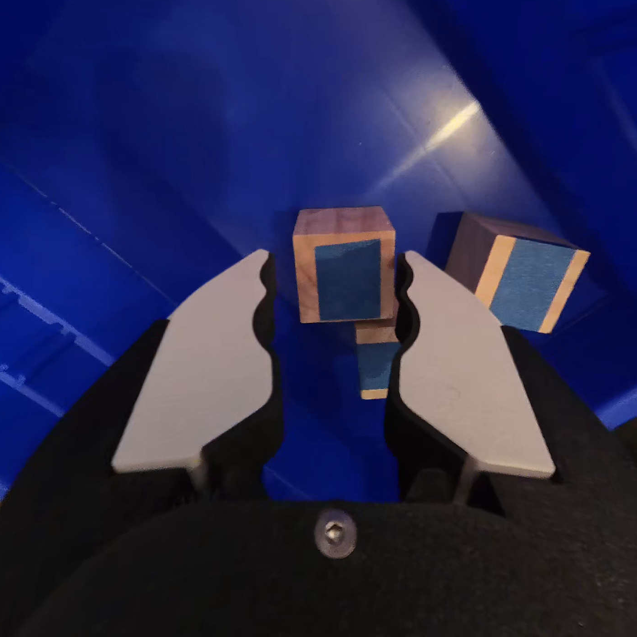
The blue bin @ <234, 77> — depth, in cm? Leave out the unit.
14.3
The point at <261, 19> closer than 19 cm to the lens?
yes
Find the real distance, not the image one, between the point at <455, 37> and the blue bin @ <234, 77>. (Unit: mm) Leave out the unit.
91
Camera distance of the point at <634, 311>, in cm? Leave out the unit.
17.3
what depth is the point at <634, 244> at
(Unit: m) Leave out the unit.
0.148
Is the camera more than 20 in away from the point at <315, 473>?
no
